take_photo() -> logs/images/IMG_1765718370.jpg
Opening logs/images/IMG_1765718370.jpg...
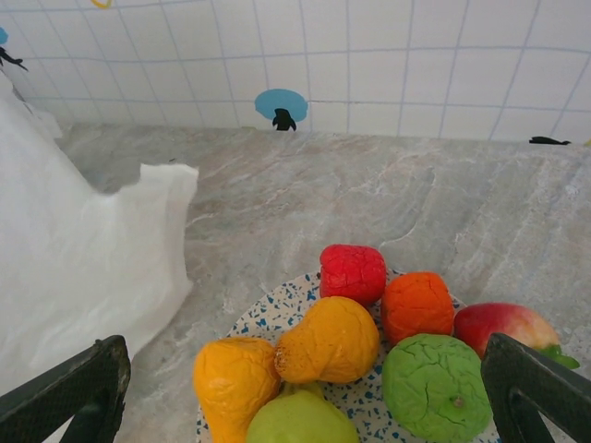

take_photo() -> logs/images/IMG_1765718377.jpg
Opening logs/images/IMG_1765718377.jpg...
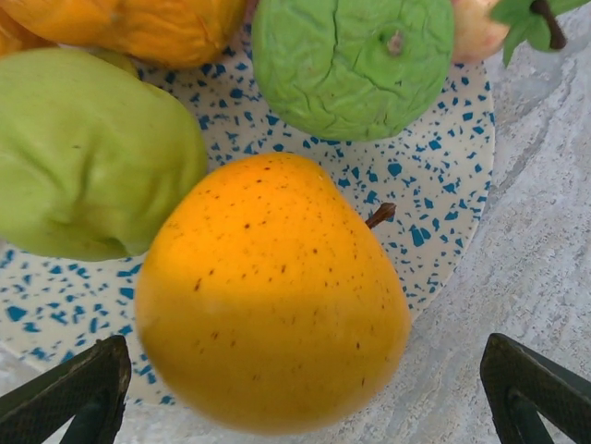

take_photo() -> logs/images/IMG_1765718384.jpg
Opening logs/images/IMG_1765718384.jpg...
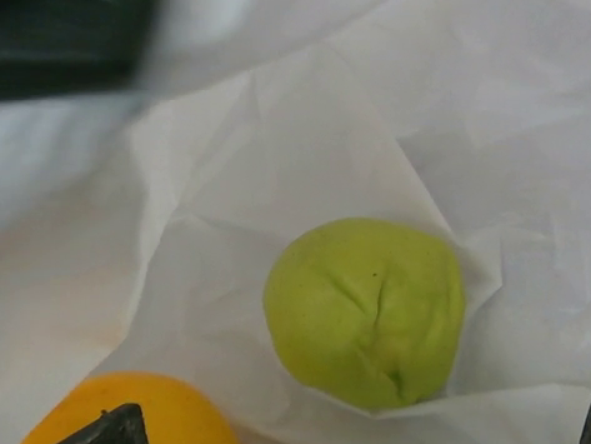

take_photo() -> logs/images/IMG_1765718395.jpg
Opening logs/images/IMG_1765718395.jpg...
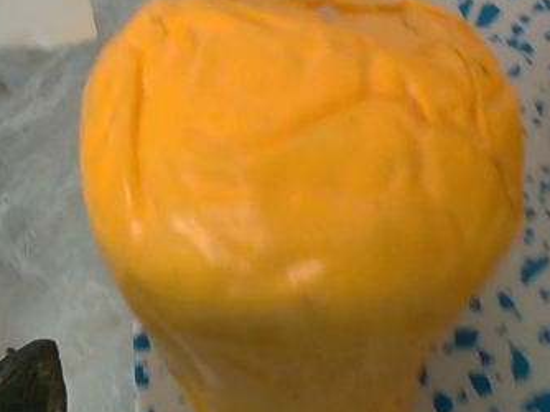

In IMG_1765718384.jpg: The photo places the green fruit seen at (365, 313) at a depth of 15.4 cm.
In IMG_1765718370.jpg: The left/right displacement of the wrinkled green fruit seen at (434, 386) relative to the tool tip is 8.0 cm right.
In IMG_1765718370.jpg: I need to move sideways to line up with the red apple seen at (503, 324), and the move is 13.9 cm right.
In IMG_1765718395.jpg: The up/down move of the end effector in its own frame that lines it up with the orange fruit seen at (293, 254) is 3.1 cm up.
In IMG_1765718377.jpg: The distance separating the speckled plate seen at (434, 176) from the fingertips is 10.6 cm.
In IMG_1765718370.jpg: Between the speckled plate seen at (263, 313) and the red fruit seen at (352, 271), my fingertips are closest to the red fruit.
